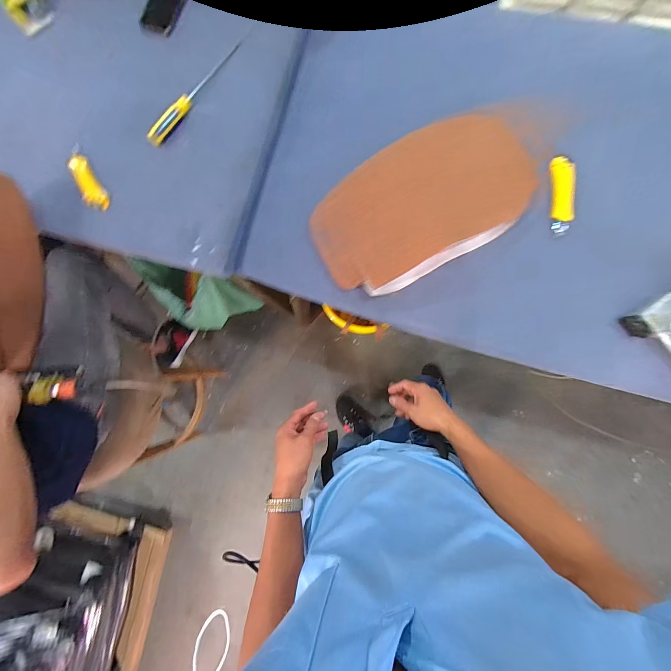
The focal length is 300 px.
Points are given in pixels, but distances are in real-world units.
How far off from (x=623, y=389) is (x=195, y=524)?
163.4cm

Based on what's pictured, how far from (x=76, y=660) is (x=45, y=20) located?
5.877ft

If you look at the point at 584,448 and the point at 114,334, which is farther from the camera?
the point at 584,448

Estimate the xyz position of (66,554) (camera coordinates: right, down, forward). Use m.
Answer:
(-1.099, 0.894, 1.215)

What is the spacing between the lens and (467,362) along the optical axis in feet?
4.32

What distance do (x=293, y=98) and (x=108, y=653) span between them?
197.5cm

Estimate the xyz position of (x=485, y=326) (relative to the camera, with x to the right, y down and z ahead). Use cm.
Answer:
(32.3, -1.8, 63.8)

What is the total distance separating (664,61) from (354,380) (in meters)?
1.28

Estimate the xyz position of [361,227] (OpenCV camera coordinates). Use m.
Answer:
(0.050, -0.209, 0.572)

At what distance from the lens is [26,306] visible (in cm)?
64.4

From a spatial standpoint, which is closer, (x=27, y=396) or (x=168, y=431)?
(x=27, y=396)

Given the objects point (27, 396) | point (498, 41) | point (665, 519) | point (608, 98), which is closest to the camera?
point (27, 396)

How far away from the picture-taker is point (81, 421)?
69.7cm

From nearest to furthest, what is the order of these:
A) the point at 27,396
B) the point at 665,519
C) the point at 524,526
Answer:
the point at 524,526, the point at 27,396, the point at 665,519

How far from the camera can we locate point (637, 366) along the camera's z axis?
0.60m

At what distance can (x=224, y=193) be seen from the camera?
62.7 cm

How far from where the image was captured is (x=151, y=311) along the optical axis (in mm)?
1001

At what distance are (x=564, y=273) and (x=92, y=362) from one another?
1101 mm

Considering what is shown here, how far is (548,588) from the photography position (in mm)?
199

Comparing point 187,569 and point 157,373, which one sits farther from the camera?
point 187,569

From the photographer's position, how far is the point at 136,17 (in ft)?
2.18

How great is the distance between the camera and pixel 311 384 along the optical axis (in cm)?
138.7

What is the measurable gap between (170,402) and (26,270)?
89.5 centimetres
